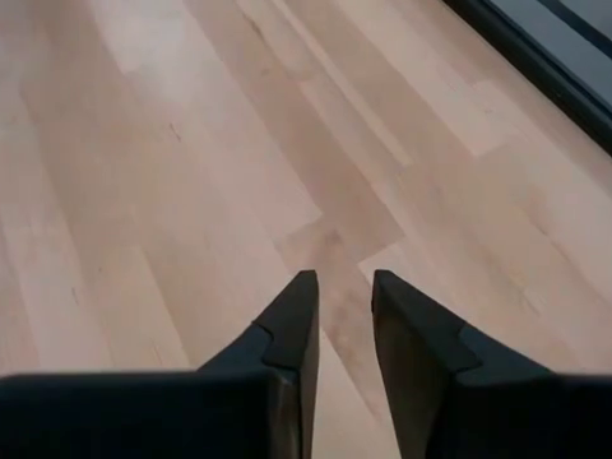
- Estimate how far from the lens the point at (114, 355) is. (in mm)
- about 290 millimetres
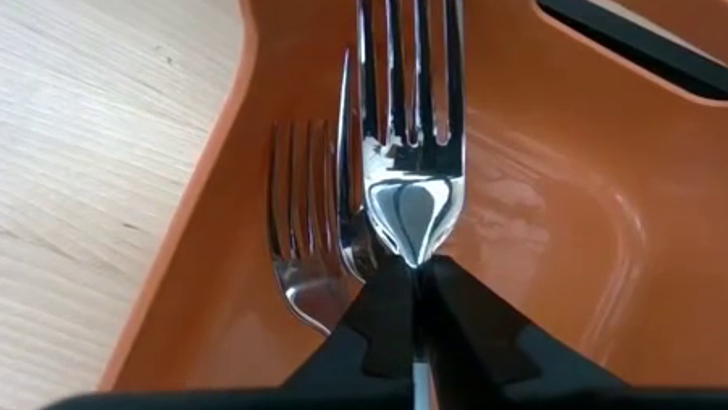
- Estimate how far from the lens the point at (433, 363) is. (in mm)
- about 88 millimetres
